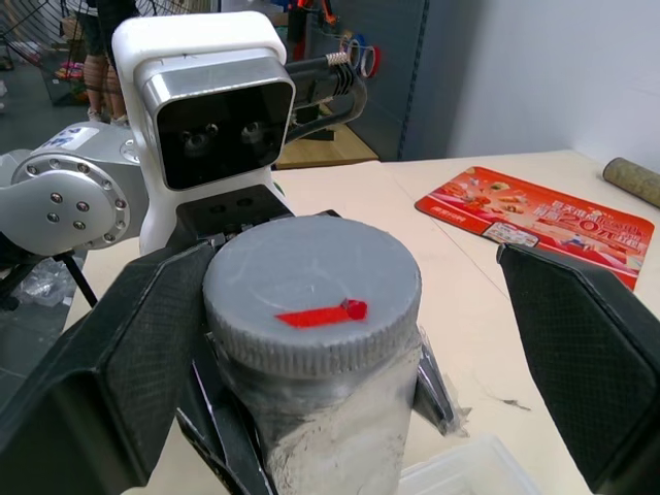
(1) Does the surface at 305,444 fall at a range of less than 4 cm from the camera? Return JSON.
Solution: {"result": false}
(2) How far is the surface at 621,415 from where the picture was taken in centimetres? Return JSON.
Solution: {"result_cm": 6.0}
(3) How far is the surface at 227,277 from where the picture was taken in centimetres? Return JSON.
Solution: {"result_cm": 8.6}
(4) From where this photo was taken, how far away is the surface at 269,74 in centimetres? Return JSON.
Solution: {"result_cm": 11.3}
